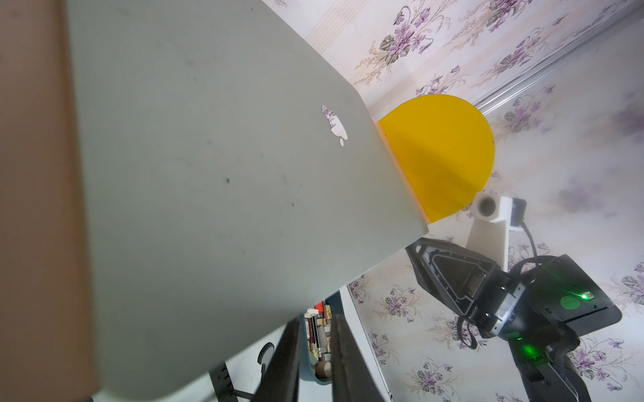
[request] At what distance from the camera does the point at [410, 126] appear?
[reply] 40.4 centimetres, roughly.
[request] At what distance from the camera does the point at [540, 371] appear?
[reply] 26.0 centimetres, roughly.
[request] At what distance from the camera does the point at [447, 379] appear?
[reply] 72.7 centimetres, roughly.
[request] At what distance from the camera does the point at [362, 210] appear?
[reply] 16.3 centimetres, roughly.
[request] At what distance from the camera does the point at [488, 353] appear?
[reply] 67.1 centimetres, roughly.
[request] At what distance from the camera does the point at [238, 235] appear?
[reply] 7.9 centimetres, roughly.
